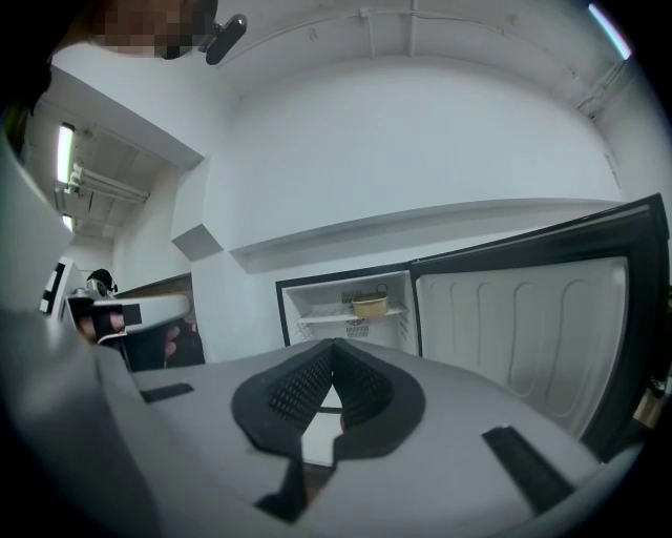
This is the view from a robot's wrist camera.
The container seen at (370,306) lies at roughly 0.451 m from the camera.
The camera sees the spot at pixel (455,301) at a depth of 0.238 m.
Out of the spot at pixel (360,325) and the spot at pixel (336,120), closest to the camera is the spot at pixel (360,325).
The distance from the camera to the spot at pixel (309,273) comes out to 0.913 m.
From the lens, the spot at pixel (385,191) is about 0.705 m away.
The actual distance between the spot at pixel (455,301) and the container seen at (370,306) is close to 0.246 m.
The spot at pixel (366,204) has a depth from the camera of 0.719 m.
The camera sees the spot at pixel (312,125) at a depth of 0.809 m.
